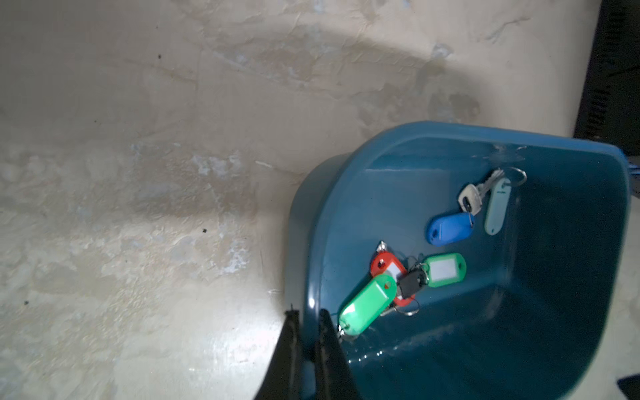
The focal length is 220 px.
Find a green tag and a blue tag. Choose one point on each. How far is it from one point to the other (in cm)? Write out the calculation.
Green tag: pixel (376, 296), depth ≈ 16.9 cm
Blue tag: pixel (450, 228), depth ≈ 19.2 cm
Difference in the image plane ≈ 8.3 cm
Depth difference = 19.2 - 16.9 = 2.3 cm
Total distance = √(difference in the image plane² + depth difference²) = √(8.3² + 2.3²) = 8.6 cm
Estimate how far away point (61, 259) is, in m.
0.119
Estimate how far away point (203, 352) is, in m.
0.143
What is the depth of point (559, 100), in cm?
24.2
